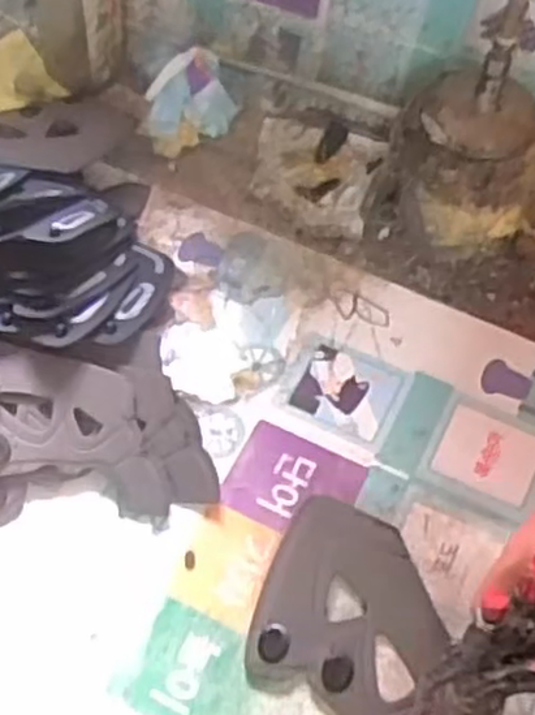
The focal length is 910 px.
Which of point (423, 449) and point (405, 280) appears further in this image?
point (405, 280)

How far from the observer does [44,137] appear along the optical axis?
0.771m

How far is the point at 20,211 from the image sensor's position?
652 mm

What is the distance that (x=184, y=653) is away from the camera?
57.2 cm

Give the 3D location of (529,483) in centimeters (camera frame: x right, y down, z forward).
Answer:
(18.3, 8.9, 64.3)

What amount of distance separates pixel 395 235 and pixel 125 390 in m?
0.262

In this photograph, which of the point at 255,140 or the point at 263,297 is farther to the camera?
the point at 255,140

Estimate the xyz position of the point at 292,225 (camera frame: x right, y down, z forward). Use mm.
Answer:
(20, -109, 756)

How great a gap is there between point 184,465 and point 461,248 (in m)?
0.287

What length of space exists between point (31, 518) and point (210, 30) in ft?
1.537

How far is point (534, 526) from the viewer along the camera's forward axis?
0.464 meters

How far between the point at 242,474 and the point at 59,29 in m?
0.426

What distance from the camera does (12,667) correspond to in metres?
0.564

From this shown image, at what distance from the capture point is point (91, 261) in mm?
683

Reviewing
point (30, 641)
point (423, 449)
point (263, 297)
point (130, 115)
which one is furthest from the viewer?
point (130, 115)

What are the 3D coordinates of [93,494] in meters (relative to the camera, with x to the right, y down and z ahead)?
(-0.121, 0.094, 0.623)

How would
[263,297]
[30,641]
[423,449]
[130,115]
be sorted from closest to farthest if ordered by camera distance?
[30,641] < [423,449] < [263,297] < [130,115]

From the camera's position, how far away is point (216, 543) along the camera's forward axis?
0.609 m

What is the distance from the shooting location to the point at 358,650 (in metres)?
0.572

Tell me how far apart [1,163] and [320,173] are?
0.270 metres

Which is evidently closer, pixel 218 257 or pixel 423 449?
pixel 423 449

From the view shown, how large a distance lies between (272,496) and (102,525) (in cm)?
11.8

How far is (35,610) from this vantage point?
22.98 inches
